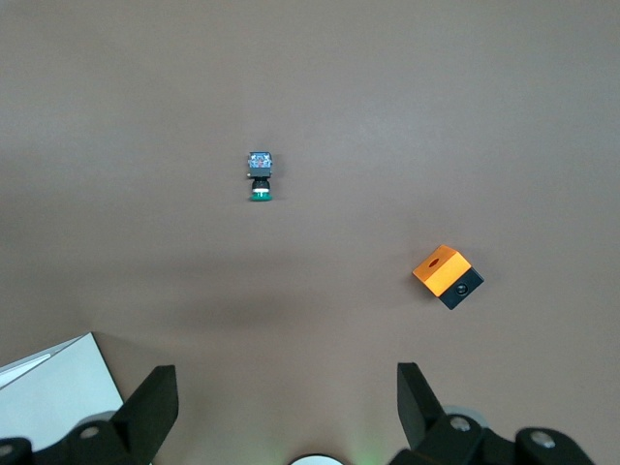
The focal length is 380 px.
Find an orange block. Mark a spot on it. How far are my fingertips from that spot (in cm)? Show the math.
Where the fingertips would meet: pixel (287, 370), depth: about 16.4 cm
Orange block: pixel (447, 265), depth: about 58.0 cm
Forward = object depth - fingertip depth = 58.0 - 16.4 = 41.6 cm
Right of the fingertips: about 22.0 cm
Down from the fingertips: about -1.0 cm
Distance = sqrt(forward^2 + right^2 + down^2) = sqrt(41.6^2 + 22.0^2 + (-1.0)^2) = 47.1 cm
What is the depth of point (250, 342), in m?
0.677
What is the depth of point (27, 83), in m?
0.622
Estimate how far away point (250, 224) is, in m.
0.649
